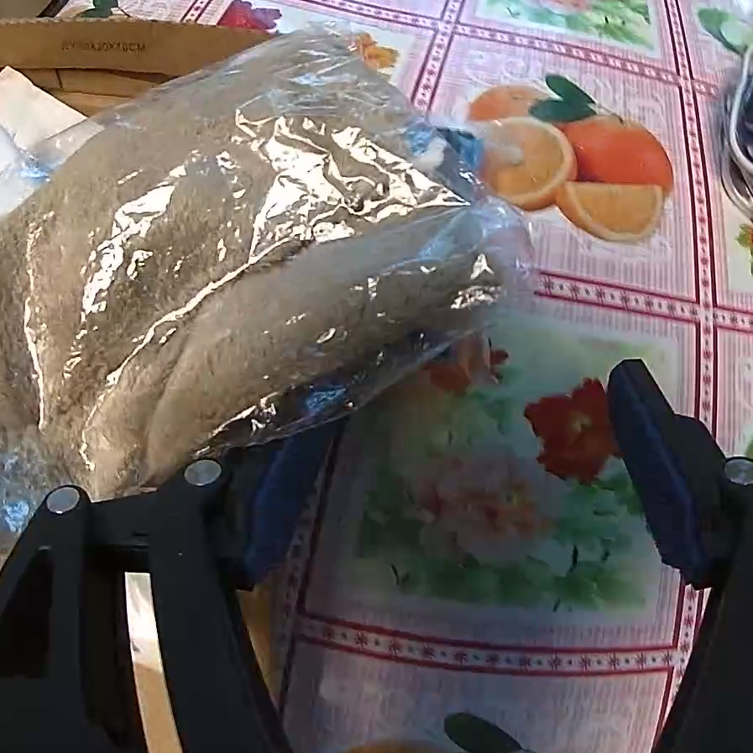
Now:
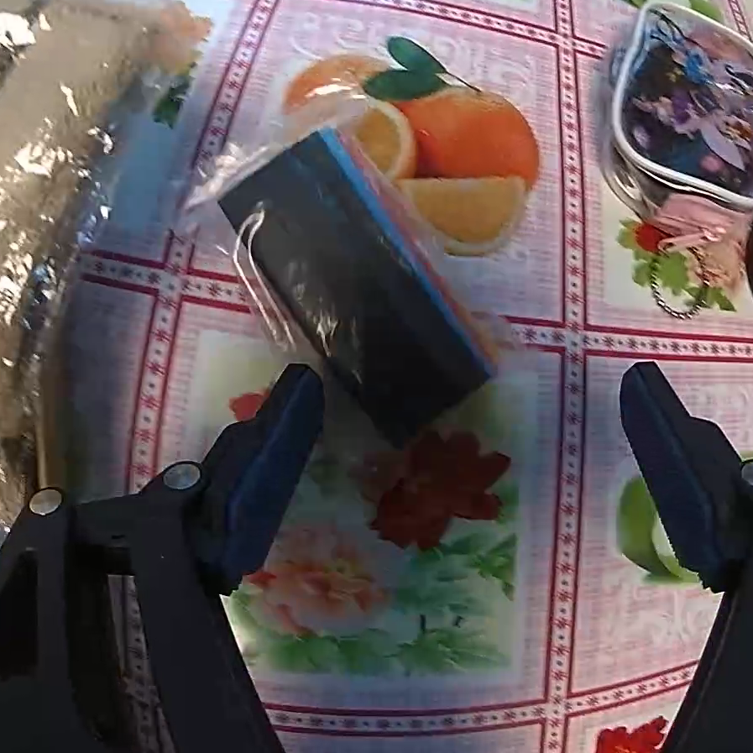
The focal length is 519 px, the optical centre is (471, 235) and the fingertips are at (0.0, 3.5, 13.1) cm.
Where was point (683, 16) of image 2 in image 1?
out of view
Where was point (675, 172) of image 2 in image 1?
out of view
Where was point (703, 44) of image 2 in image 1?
out of view
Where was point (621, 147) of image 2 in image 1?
[738, 158]
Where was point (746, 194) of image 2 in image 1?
out of view
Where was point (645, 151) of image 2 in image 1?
out of view
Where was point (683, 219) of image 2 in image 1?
out of view
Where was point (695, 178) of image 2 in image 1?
out of view
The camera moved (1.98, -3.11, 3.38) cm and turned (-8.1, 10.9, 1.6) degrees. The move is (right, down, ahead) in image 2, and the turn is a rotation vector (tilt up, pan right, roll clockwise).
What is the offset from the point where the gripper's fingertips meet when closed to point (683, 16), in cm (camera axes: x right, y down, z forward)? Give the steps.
In image 1: out of view, so can't triangulate
Depth ~ 19.9 cm
Right of the camera ~ 9.3 cm
Down from the camera ~ -9.6 cm
Offset = (right, down, depth) - fingertips = (9.3, -9.6, 19.9) - (0.0, 3.5, 13.1) = (9.3, -13.1, 6.8) cm
Between the fingers? no
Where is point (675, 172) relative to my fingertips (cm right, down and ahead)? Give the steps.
In image 1: out of view, so can't triangulate
Depth ~ 15.7 cm
Right of the camera ~ 6.5 cm
Down from the camera ~ -2.0 cm
Offset = (right, down, depth) - fingertips = (6.5, -2.0, 15.7) - (0.0, 3.5, 13.1) = (6.5, -5.5, 2.6) cm
Between the fingers? no
